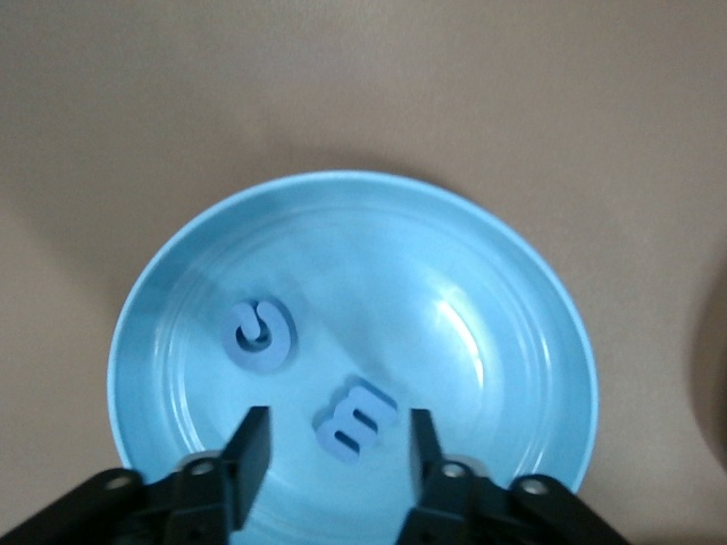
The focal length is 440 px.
Q: Distance, the spot at (600, 379) to the spot at (626, 212)?
1. 50 mm 2. 74 mm
A: 2
Q: What's the range from the camera to the spot at (163, 407)?
1. 99 mm 2. 193 mm
A: 2
Q: What distance separates the spot at (626, 212) from the camera?
1. 107 mm 2. 178 mm 3. 296 mm
A: 2
Q: how far away is the spot at (467, 277) from the spot at (172, 405)
1. 321 mm 2. 141 mm 3. 93 mm 4. 212 mm
A: 2
Q: Checking: how far is the spot at (337, 58) from my camera right now?
1. 268 mm 2. 169 mm
A: 2
Q: Would you say the spot at (172, 405) or the spot at (636, 105) is farther from the camera?
1. the spot at (636, 105) 2. the spot at (172, 405)
A: 2
